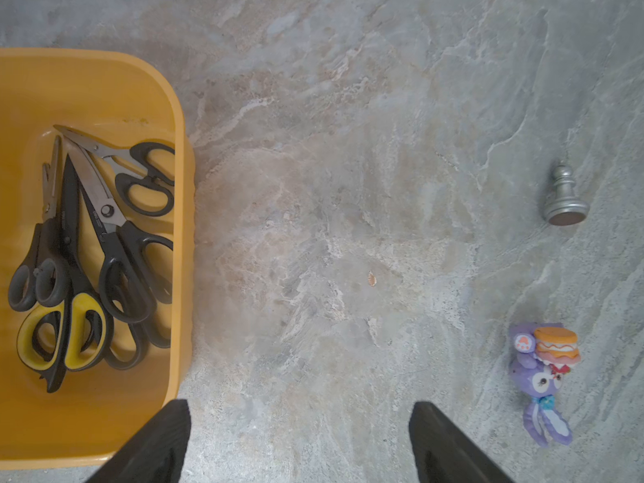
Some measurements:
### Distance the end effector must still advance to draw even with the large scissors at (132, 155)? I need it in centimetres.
about 18.9 cm

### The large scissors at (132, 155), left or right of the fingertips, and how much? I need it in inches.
5.8 in left

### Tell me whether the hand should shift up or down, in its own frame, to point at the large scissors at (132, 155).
up

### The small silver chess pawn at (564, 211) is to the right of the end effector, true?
yes

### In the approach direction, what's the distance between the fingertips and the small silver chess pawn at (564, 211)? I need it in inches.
about 6.6 in

